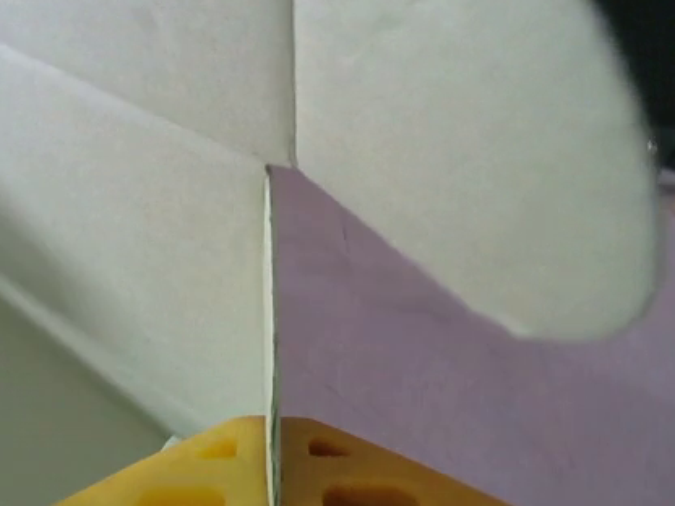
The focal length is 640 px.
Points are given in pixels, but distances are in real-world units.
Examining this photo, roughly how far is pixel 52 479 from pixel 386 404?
134 millimetres

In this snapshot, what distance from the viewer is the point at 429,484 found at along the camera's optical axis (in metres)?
0.074

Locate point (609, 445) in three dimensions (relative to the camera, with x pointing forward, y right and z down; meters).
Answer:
(0.266, 0.105, 0.075)

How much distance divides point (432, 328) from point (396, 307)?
19mm

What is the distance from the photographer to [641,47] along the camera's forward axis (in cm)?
30.6

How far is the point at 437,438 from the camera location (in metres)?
0.263

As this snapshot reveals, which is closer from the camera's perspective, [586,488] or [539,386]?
[586,488]

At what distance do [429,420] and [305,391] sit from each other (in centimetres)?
5.1

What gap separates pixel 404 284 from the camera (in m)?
0.311

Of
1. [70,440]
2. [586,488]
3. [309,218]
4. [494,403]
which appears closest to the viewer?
[70,440]

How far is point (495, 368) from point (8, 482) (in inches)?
7.65

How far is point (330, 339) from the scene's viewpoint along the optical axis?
0.947 ft

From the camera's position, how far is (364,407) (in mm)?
269

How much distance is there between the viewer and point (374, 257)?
0.321 m

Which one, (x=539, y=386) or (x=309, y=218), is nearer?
(x=539, y=386)

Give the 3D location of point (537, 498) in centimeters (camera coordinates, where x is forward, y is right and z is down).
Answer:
(25.0, 7.3, 9.1)

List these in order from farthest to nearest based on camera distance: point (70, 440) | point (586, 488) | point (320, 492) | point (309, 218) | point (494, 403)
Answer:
point (309, 218) > point (494, 403) > point (586, 488) > point (70, 440) > point (320, 492)

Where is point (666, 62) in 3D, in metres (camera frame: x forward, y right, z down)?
(0.305, 0.150, -0.088)

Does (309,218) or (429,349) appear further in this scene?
(309,218)

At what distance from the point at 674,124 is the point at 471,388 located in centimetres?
16.6

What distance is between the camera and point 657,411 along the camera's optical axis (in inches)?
10.90

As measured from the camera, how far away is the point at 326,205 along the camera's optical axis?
13.46 inches
